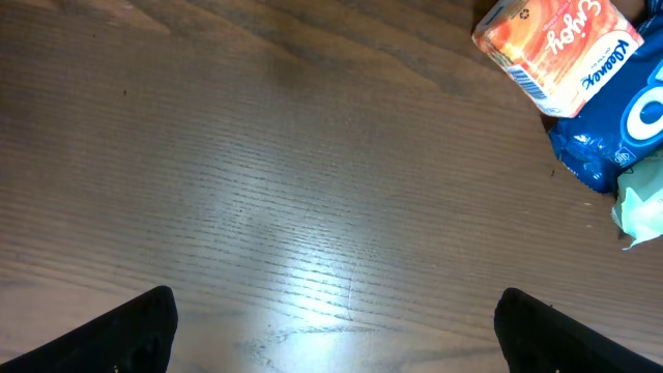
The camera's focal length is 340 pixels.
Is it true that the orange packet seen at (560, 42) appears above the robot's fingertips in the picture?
Yes.
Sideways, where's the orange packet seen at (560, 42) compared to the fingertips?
Approximately 12.2 centimeters to the right.
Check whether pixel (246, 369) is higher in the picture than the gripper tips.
No.
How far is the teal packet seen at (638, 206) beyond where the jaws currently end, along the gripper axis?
I'd say 10.5 centimeters.
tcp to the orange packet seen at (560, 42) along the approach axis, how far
Around 12.3 centimeters forward.
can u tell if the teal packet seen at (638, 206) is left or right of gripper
Looks like right.
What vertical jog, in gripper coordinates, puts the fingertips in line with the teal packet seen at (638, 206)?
It's 2.6 centimeters down.
